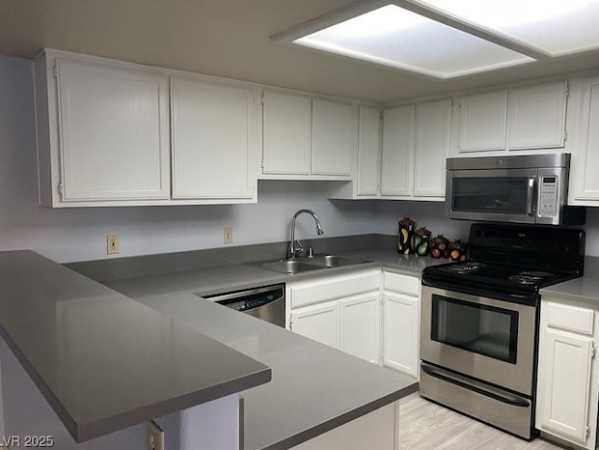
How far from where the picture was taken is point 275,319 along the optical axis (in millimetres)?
2774

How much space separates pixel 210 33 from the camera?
75.6 inches

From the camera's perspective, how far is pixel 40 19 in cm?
177

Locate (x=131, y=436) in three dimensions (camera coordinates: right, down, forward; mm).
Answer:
(-383, 483, 1035)

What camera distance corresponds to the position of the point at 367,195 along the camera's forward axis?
364 centimetres

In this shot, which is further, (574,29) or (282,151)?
(282,151)

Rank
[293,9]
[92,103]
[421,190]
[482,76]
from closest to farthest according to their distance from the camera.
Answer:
[293,9] → [92,103] → [482,76] → [421,190]

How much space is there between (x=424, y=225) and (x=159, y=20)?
2718 millimetres

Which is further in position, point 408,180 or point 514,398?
point 408,180

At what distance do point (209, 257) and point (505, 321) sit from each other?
1893 millimetres

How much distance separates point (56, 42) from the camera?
6.74ft

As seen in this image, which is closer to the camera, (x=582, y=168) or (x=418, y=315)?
(x=582, y=168)

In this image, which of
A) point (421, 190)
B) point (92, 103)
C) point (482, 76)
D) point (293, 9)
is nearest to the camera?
point (293, 9)

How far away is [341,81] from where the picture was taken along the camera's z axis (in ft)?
9.24

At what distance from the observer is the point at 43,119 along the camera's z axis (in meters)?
2.25

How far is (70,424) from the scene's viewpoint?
0.63 m

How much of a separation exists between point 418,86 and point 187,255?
6.18ft

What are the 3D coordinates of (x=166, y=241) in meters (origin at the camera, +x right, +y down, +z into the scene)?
(-0.85, 0.11, 2.90)

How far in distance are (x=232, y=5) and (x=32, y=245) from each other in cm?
170

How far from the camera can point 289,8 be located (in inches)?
64.5

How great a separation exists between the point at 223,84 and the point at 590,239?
2481mm

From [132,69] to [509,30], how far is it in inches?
72.0

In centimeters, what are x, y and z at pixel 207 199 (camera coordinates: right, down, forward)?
(-55, -15, 272)
